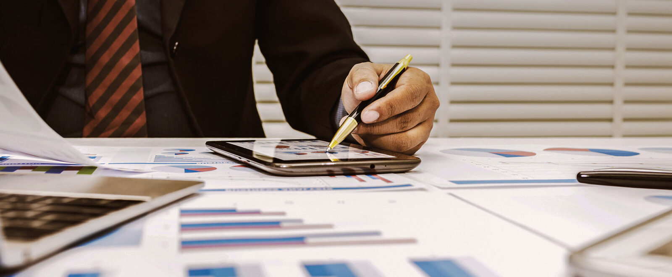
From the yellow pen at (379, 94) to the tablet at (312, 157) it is 5.4 inches.
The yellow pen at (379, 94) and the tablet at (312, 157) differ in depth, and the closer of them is the tablet.
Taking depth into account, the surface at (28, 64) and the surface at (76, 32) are 3.7 inches apart.
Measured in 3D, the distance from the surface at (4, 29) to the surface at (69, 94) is 5.1 inches.
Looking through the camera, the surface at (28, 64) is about 28.0 inches away.
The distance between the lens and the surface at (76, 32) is 27.3 inches.
